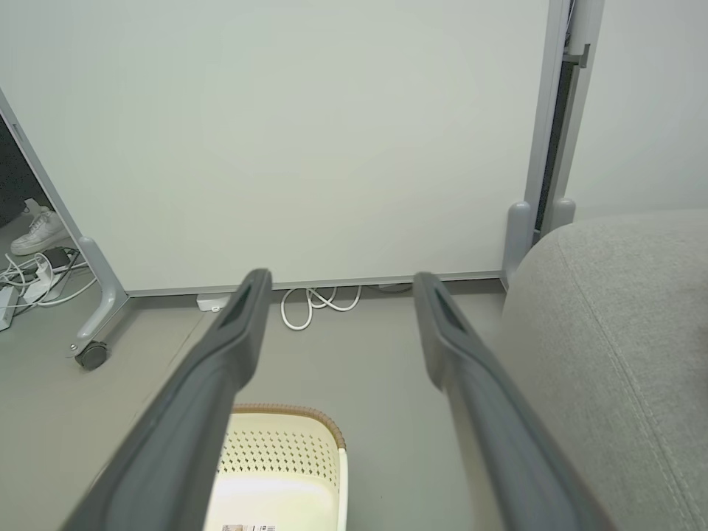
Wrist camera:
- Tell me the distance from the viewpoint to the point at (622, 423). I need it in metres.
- approximately 0.245 m
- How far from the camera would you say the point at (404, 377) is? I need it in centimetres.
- approximately 68.5 cm
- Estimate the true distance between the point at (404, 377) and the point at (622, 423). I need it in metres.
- approximately 0.461 m
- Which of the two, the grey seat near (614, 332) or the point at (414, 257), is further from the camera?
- the point at (414, 257)
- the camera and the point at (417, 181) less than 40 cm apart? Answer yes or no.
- no
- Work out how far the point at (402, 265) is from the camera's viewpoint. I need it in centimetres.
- approximately 79.1 cm
